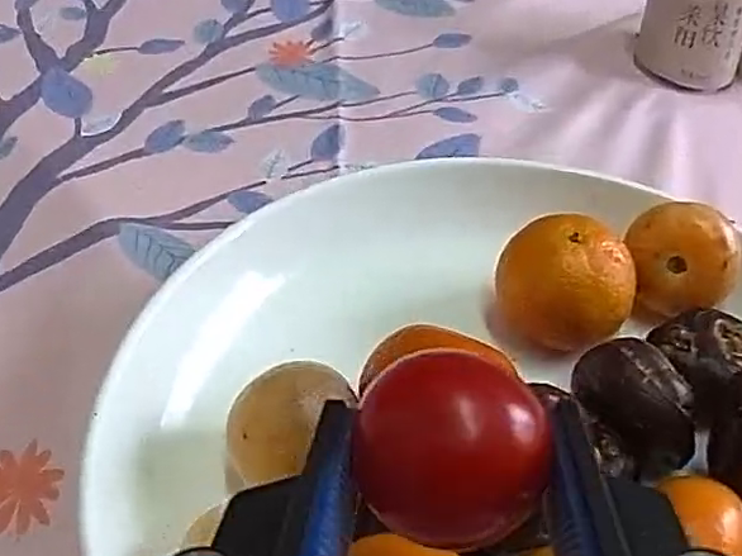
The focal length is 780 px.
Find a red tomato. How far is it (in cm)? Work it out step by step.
Pixel: (447, 437)
Opposite edges: (358, 408), (539, 490)
Size in pixels = √((539 − 358)² + (490 − 408)²) = 199 px
Physical size ≈ 2.9 cm
Depth = focal length × physical size / size in pixels = 780 × 2.9 / 199 = 11.4 cm
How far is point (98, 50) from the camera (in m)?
0.410
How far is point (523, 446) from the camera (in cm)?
10.8
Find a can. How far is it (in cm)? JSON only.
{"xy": [694, 19], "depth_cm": 42.4}
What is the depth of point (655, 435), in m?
0.209
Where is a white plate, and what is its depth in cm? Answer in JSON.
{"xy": [348, 260], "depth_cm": 27.1}
